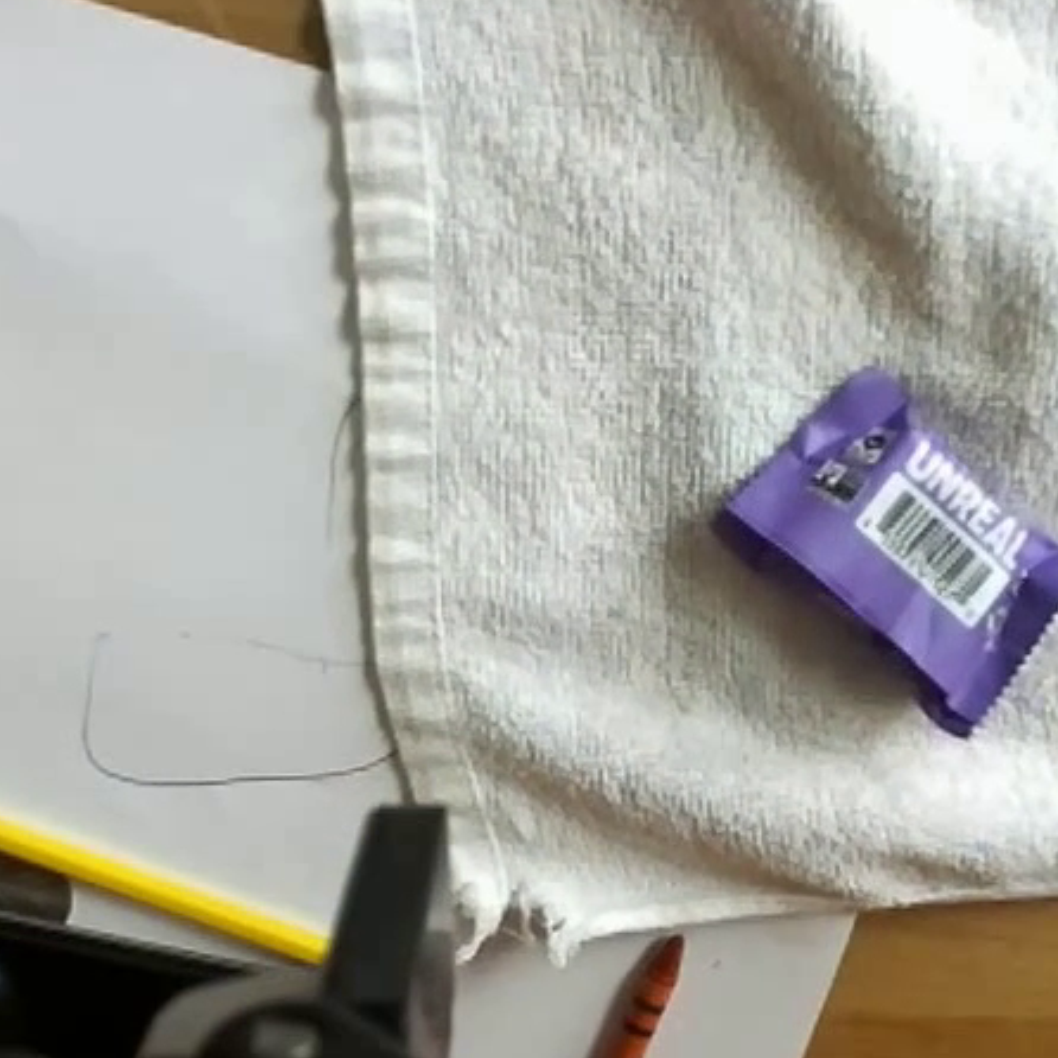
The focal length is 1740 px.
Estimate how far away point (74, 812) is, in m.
0.382
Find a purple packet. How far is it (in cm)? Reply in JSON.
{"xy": [867, 520], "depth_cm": 34.8}
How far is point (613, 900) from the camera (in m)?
0.395
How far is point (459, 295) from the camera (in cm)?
34.3
